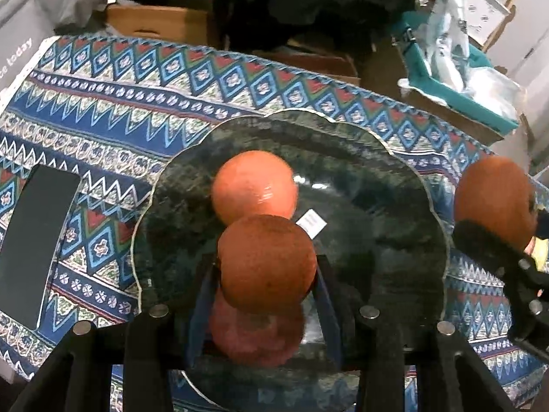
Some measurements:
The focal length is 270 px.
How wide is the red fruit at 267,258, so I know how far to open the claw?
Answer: 3.9 cm
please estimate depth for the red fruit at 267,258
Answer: 9.8 cm
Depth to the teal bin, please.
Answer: 43.9 cm
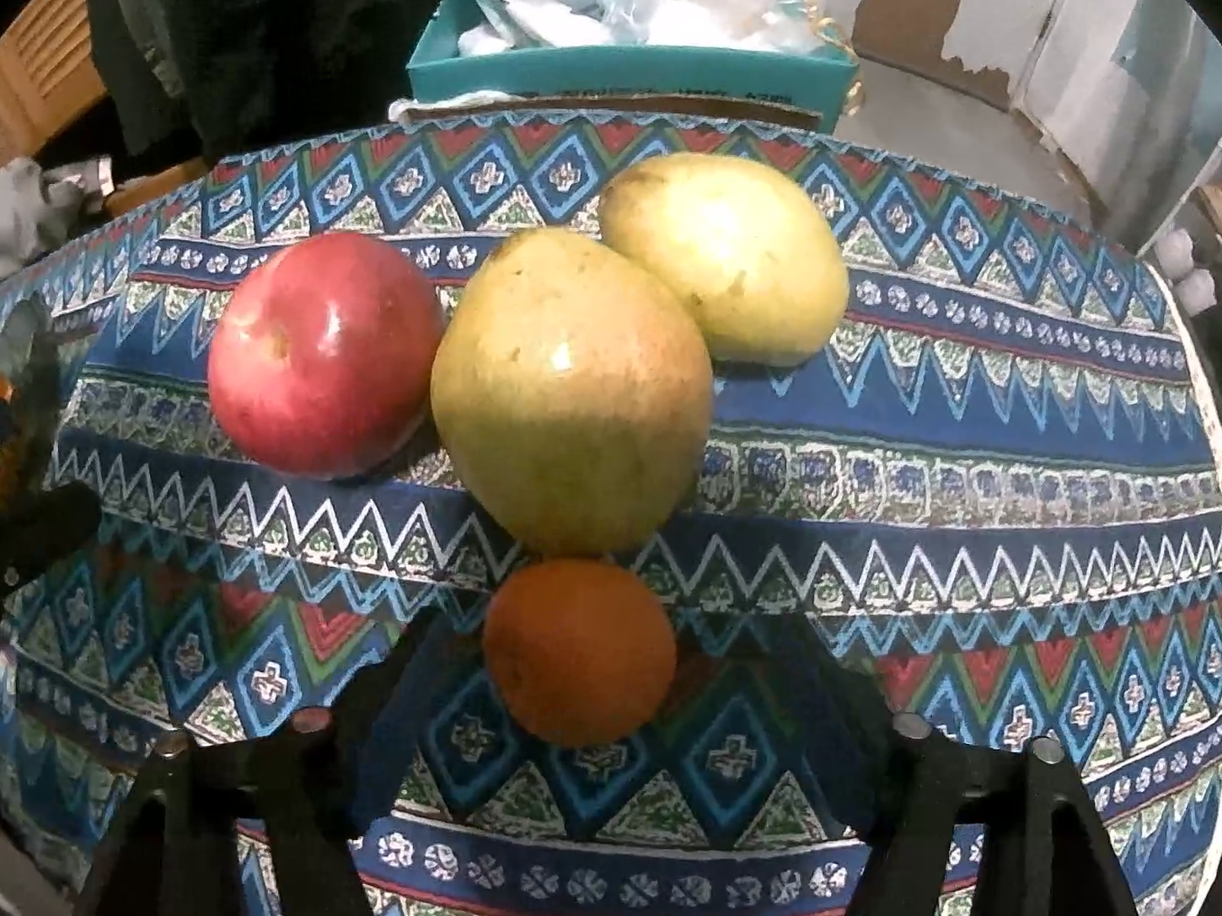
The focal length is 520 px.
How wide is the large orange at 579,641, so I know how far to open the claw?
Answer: 4.1 cm
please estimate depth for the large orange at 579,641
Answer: 10.3 cm
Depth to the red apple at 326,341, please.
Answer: 10.8 cm
